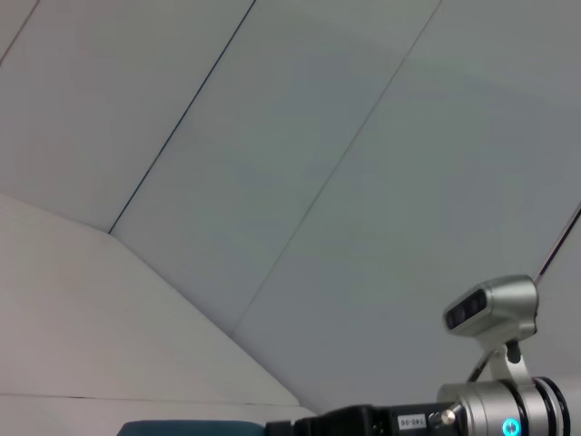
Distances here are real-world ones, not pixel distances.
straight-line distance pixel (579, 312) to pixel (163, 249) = 764mm.
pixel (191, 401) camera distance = 640mm.
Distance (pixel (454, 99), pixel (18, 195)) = 793mm.
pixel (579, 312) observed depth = 772mm.
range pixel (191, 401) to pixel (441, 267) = 450mm.
